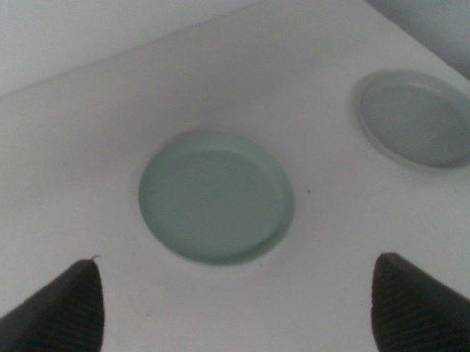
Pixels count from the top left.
1. Find the depth of the mint bowl located at (215, 198). Tell me briefly.
Close to 53.5 centimeters.
2. How wide should I open the fingers to get around the mint bowl located at (215, 198)? Tell me briefly.
About 18.3 centimeters, judging by the image.
